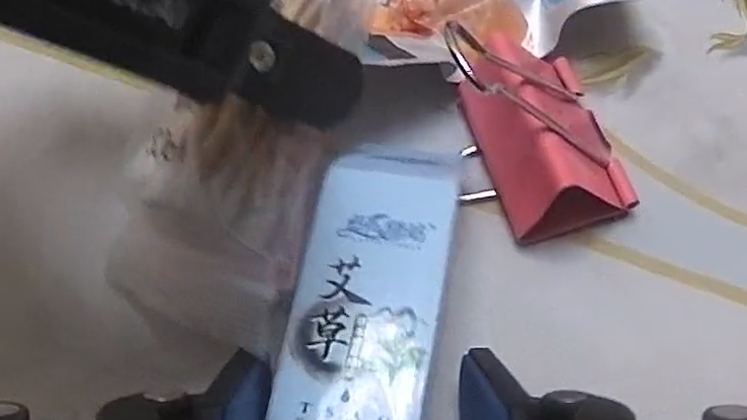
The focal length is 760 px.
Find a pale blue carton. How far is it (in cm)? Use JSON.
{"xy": [356, 352], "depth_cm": 13.5}
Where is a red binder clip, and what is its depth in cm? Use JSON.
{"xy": [559, 178], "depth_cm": 17.1}
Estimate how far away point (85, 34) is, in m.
0.08
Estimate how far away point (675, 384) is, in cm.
16.7
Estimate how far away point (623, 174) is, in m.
0.19
